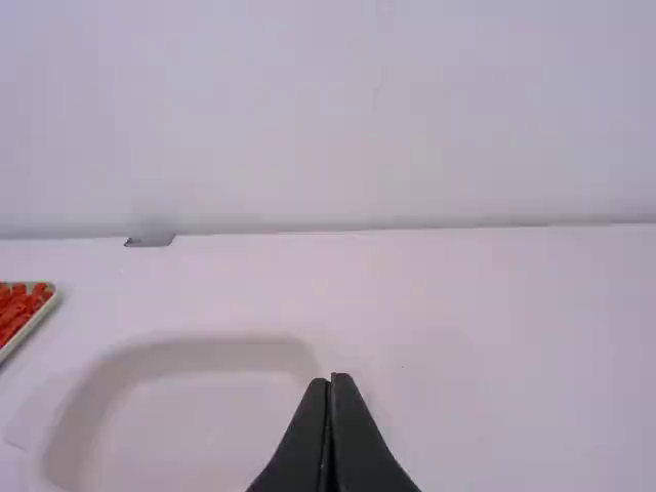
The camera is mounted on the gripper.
1. Should you shift left or right to be lined up with the shallow white plastic dish at <12, 343>?
A. left B. right
A
2. How far away along the pointing direction is the shallow white plastic dish at <12, 343> from the gripper fingertips?
A. 468 mm B. 966 mm C. 1997 mm D. 226 mm
D
